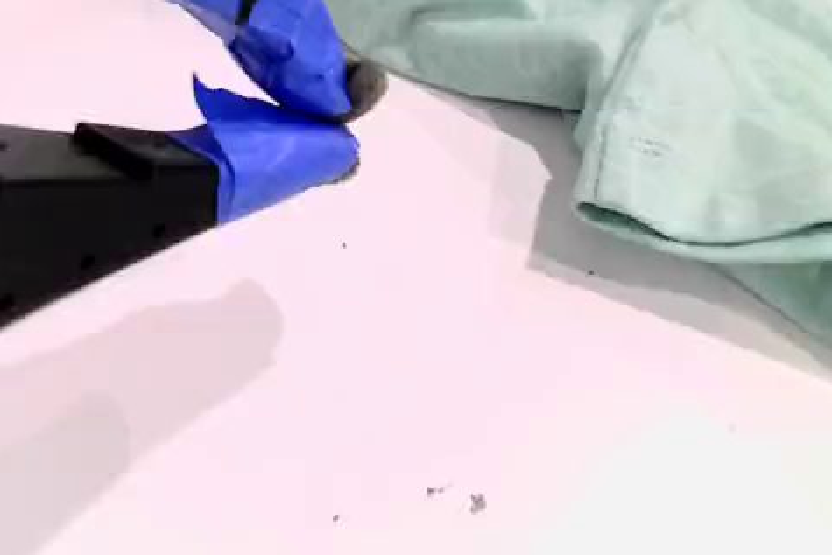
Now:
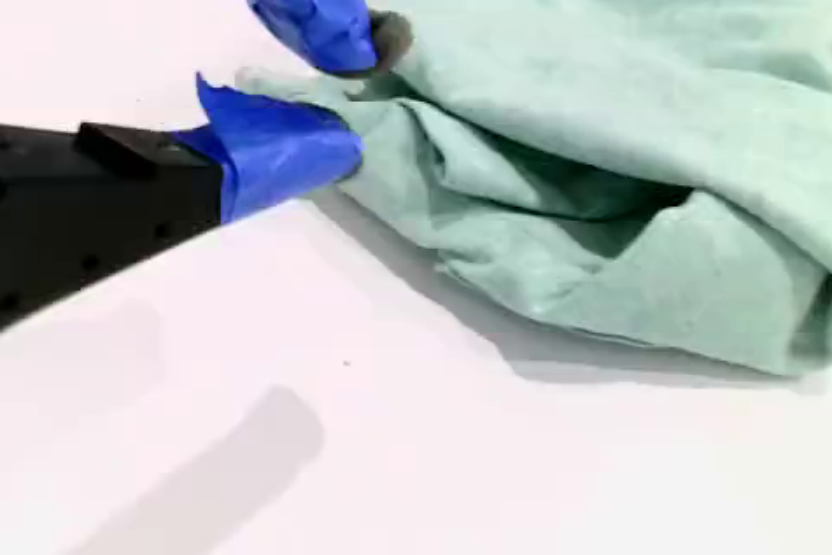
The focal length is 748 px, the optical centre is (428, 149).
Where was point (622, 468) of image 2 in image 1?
[556, 453]
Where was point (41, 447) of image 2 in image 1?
[53, 319]
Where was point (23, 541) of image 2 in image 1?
[28, 404]
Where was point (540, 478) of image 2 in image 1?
[481, 446]
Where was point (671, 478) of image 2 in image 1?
[596, 472]
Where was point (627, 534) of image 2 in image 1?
[543, 513]
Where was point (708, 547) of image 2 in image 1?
[608, 538]
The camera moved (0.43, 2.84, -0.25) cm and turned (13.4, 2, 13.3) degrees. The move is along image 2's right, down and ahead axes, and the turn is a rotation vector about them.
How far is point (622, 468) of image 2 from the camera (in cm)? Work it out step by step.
Same point in image 1: (556, 453)
Lens distortion: too large to triangulate
Estimated depth: about 13.0 cm
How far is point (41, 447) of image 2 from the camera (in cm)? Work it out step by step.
Same point in image 1: (53, 319)
Lens distortion: too large to triangulate
Estimated depth: about 13.6 cm
